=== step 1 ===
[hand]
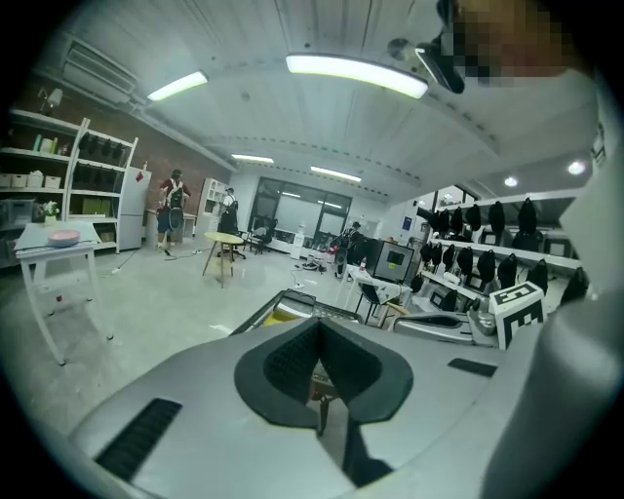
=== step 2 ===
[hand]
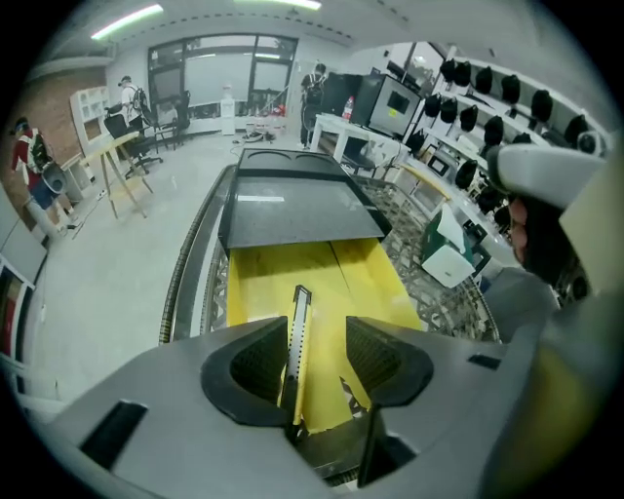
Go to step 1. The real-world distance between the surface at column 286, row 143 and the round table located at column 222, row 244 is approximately 8.4 ft.
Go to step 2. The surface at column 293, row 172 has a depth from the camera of 0.8 ft.
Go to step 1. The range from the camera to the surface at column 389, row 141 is 6.6 ft.
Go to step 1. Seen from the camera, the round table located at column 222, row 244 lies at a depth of 6.4 ft.
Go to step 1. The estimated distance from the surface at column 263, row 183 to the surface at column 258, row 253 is 8.6 ft.
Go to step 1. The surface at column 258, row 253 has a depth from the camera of 13.9 ft.
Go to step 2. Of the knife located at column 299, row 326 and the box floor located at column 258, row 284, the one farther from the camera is the box floor.
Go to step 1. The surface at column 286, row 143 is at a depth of 9.4 ft.
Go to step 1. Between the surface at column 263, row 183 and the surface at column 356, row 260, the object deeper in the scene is the surface at column 263, row 183.
